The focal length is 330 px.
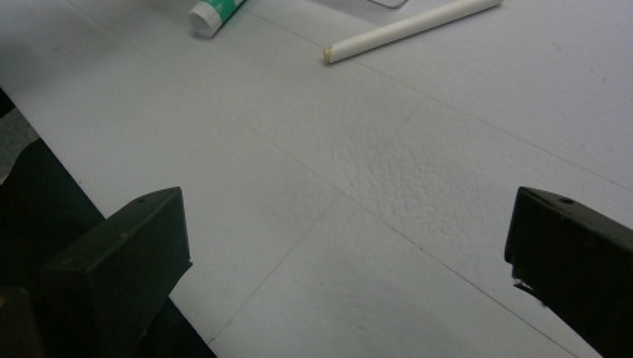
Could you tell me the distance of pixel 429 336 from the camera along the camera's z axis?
0.500 ft

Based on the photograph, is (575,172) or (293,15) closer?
(575,172)

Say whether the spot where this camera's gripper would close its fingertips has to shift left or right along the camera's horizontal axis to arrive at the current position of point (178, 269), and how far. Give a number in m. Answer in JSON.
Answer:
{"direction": "left", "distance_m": 0.044}

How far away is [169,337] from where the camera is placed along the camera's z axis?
6.71 inches

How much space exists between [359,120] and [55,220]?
0.289 metres

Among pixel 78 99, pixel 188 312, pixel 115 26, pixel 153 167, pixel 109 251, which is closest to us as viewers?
pixel 109 251

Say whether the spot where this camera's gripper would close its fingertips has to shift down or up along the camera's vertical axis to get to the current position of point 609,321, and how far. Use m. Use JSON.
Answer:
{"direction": "down", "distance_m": 0.022}

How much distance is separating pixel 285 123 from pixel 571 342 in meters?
0.194

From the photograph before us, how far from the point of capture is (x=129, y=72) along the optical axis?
28.3cm

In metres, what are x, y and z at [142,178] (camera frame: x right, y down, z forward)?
(-0.120, 0.000, 0.225)

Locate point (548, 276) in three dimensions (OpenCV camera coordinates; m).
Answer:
(0.057, 0.024, 0.079)

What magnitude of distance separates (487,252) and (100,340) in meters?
0.167

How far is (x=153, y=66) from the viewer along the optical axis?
28.2 centimetres

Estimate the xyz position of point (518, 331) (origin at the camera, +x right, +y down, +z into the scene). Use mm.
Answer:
(93, 71, 148)

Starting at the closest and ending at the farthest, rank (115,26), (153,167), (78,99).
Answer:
1. (153,167)
2. (78,99)
3. (115,26)

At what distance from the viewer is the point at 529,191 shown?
85 mm

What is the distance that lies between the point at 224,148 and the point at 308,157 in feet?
0.199

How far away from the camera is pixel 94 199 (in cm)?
22.3

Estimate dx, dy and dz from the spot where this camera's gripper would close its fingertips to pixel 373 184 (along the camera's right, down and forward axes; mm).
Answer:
(26, -3, 82)

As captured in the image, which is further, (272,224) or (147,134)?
(147,134)

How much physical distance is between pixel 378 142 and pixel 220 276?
12.5cm

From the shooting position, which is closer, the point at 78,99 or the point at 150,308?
the point at 150,308

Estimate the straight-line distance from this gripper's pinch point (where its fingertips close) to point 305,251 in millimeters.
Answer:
79

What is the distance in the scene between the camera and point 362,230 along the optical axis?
183mm

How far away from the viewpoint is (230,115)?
24.0cm

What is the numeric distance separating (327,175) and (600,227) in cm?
14.5

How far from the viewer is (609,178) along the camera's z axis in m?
0.175
